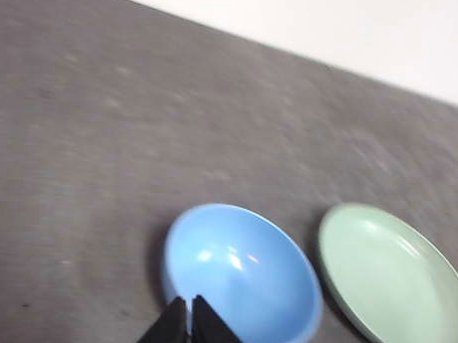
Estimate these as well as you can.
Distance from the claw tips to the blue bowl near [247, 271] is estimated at 0.295 metres.
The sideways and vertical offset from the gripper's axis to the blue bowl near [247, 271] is 0.051 metres right and 0.133 metres down.
